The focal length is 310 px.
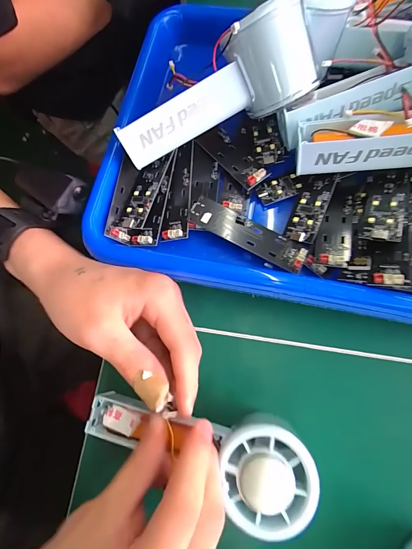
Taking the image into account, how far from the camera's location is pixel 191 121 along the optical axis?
228mm

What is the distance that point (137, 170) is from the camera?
24.6 centimetres

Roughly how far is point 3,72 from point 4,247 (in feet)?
0.765

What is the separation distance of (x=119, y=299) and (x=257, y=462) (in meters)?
0.127

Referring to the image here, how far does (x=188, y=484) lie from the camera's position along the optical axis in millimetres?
151

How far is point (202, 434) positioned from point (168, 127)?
0.205 m

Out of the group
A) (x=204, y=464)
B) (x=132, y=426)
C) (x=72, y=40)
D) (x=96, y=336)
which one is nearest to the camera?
(x=204, y=464)

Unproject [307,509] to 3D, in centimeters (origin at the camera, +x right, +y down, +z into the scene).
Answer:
(5.6, 12.9, 17.1)

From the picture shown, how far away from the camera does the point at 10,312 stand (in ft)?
1.059

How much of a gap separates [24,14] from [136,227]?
0.835 ft

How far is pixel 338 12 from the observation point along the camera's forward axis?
22.6 centimetres

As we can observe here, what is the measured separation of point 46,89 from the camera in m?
0.474

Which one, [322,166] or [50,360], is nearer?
[322,166]

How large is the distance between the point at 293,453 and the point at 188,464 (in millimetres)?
64

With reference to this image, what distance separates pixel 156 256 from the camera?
0.220m

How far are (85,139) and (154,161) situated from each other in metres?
0.362

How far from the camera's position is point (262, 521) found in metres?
0.174

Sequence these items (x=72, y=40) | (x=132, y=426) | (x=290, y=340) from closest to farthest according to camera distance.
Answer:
(x=132, y=426)
(x=290, y=340)
(x=72, y=40)

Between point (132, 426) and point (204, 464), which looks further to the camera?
point (132, 426)

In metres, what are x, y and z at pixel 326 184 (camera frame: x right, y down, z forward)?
(0.092, -0.069, 0.237)

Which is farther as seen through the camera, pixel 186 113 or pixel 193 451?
pixel 186 113

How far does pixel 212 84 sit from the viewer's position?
0.711ft

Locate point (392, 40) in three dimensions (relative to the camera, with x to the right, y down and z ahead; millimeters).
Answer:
(144, -180, 239)
